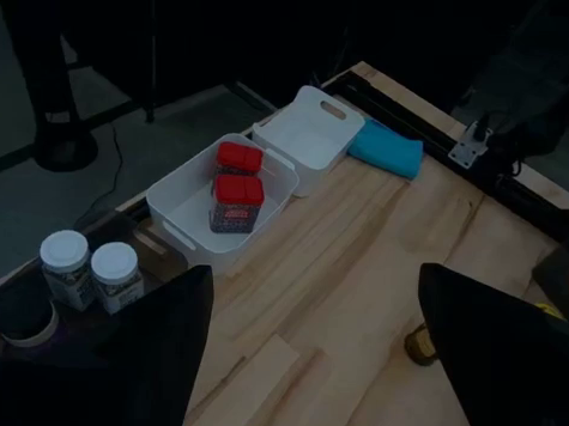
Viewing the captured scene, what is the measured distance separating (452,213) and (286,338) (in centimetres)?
42.8

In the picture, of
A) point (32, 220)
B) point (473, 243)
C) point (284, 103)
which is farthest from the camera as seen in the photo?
point (284, 103)

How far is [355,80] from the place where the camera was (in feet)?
3.013

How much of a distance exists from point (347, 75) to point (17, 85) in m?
1.649

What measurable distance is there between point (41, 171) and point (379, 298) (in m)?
1.480

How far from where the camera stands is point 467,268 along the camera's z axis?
0.673 meters

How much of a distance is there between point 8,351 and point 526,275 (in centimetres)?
78.0

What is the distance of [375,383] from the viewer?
0.508m

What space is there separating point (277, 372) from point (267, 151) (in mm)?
318

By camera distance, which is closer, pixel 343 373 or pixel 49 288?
pixel 49 288

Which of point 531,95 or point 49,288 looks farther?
point 531,95

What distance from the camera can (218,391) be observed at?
1.494 ft

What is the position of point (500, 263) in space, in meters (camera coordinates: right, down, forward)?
(0.391, 0.092, 0.700)

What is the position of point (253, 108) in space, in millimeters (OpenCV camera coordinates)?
(-167, -562, 2083)

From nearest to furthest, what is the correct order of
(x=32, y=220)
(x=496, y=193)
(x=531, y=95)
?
(x=496, y=193)
(x=32, y=220)
(x=531, y=95)

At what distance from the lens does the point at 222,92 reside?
2098 mm

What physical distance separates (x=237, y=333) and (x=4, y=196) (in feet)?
4.445

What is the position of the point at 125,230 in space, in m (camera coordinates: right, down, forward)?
(-0.195, 0.021, 0.472)

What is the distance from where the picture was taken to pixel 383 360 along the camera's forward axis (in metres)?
0.529

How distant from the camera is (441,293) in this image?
93mm

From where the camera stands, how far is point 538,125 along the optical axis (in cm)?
68.4

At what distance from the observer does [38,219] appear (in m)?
1.396

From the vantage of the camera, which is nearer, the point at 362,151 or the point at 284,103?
the point at 362,151
